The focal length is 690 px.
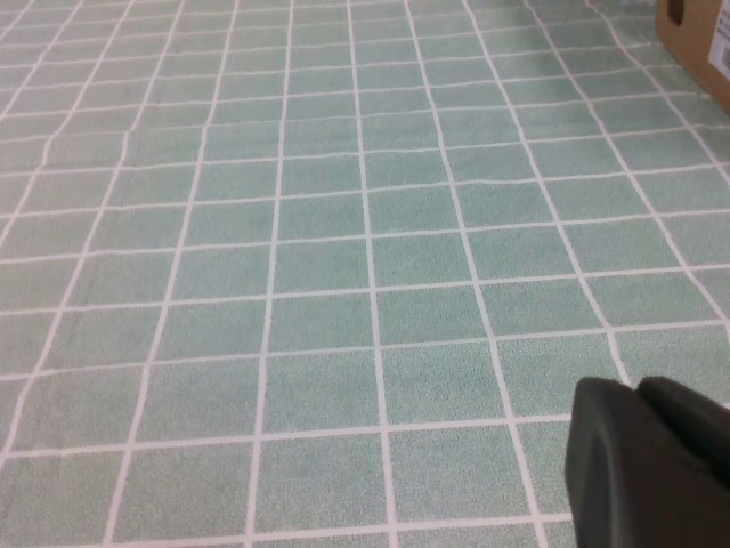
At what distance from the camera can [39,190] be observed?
1.284 feet

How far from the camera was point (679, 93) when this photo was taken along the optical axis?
42.6 centimetres

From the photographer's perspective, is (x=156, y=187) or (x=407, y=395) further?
(x=156, y=187)

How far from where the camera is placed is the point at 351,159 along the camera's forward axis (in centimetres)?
39.5

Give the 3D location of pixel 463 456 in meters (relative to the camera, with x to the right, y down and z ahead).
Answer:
(0.036, 0.061, 0.245)

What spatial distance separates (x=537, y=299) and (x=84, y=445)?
0.192 meters

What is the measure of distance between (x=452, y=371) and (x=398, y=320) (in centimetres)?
3.6

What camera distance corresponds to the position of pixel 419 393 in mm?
268

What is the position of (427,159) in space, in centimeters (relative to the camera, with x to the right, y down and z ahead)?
(3.7, -7.1, 39.0)

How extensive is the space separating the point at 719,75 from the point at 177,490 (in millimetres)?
375

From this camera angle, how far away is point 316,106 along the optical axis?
44.4 centimetres

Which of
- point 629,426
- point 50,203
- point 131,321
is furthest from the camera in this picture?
point 50,203

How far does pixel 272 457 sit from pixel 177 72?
1.109 feet

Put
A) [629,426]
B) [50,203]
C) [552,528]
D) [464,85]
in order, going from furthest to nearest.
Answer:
1. [464,85]
2. [50,203]
3. [552,528]
4. [629,426]

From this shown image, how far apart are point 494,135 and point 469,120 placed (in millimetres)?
23

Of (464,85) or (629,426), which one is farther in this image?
(464,85)

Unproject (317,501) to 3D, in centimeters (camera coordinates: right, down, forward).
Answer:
(-1.5, 7.4, 23.6)

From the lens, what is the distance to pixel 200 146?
41.5cm

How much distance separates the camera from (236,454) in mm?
252

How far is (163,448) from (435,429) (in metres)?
0.101

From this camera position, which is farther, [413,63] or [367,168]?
[413,63]

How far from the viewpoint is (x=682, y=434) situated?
3.63 inches

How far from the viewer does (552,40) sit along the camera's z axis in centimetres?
49.4
